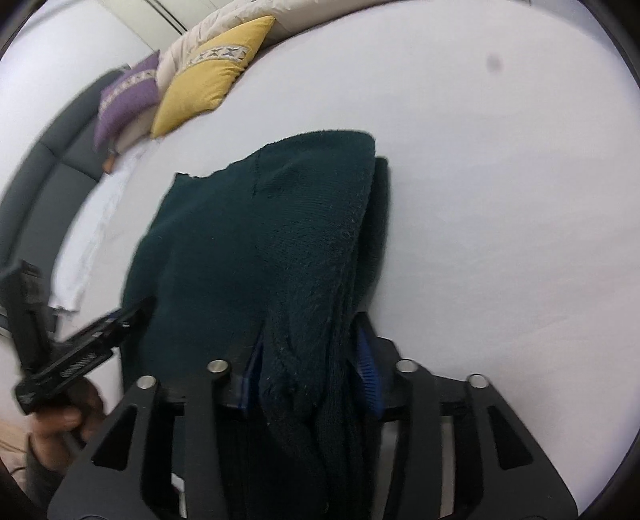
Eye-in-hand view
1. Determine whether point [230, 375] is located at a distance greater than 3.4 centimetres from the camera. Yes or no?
yes
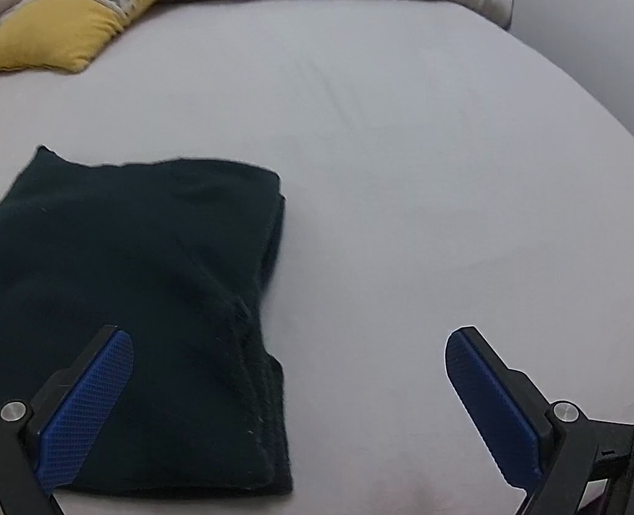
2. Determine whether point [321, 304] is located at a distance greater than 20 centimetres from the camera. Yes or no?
yes
